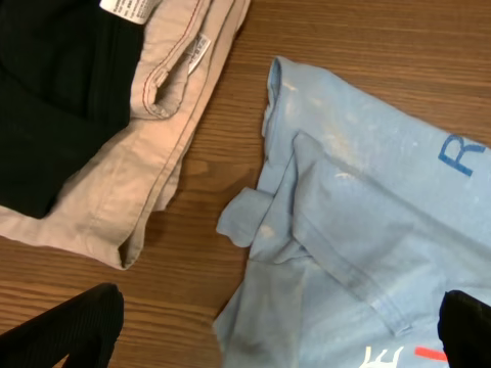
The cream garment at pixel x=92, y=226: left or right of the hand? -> Left.
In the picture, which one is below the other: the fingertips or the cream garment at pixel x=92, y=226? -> The fingertips.
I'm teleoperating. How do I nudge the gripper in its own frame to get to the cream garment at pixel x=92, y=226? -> Left by 12.7 centimetres; down by 5.0 centimetres; forward by 11.5 centimetres.
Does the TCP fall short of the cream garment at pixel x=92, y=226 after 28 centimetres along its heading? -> No.
